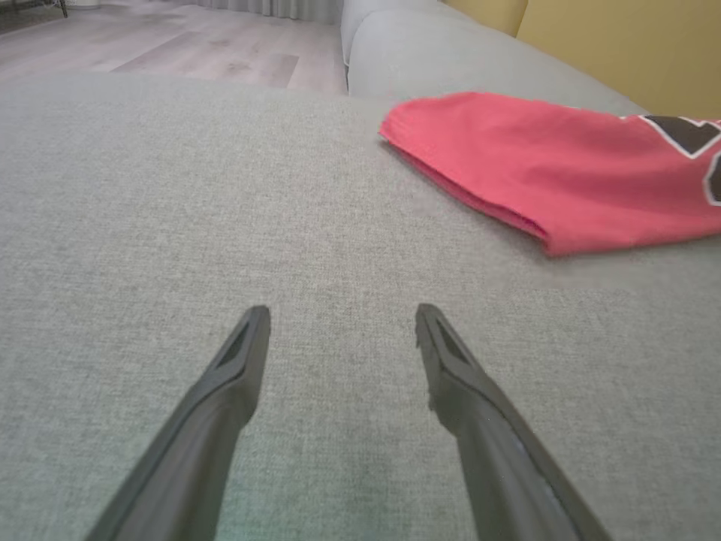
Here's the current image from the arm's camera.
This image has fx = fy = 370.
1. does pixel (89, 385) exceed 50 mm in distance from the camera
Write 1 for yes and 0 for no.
1
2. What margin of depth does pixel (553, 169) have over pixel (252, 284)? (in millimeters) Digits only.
84
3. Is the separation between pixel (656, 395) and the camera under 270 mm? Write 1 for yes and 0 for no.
1
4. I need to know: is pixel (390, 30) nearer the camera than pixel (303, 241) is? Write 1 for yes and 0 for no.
0
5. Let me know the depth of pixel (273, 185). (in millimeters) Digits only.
212
